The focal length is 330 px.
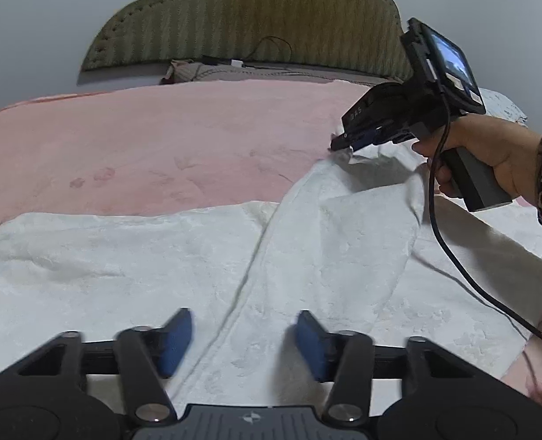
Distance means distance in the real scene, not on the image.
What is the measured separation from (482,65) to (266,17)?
54.95 inches

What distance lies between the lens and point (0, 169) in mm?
265

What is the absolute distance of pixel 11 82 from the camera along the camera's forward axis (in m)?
0.959

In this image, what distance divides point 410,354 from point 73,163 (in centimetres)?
33.9

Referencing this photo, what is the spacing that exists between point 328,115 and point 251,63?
104.9 centimetres

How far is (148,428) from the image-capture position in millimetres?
51

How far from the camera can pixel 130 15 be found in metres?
1.066

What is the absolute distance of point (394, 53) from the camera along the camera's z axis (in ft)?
5.884

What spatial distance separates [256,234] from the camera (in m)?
0.206

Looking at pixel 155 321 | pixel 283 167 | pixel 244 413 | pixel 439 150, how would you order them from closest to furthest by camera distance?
pixel 244 413 < pixel 155 321 < pixel 439 150 < pixel 283 167

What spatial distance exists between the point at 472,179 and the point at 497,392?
216 millimetres

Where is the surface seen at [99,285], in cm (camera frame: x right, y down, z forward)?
(-9.0, 3.4, 15.3)

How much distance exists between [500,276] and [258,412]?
23.7 centimetres

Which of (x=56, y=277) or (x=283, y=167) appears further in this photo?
(x=283, y=167)

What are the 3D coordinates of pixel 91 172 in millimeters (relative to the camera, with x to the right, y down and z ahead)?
(-173, -48, 283)

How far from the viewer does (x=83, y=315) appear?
134mm

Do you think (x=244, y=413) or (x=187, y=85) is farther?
(x=187, y=85)

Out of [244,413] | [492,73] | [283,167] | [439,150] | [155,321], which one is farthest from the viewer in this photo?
[492,73]

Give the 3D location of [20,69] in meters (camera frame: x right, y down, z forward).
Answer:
(-1.025, -0.656, 0.954)

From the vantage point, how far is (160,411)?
0.057 m

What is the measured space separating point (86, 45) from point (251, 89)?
0.952m

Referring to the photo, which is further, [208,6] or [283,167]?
[208,6]

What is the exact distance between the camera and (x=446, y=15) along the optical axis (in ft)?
5.527
